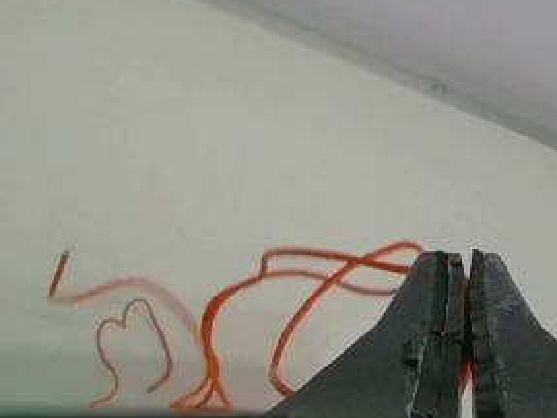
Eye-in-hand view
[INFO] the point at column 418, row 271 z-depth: 0.130 m
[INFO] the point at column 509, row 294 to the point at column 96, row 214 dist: 0.465 m
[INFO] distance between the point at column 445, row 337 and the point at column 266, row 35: 0.571 m
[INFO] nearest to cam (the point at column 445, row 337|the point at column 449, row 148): the point at column 445, row 337
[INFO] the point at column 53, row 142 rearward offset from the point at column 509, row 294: 0.447 m
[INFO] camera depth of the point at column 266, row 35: 0.650 m
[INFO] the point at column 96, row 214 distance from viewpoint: 0.558 m
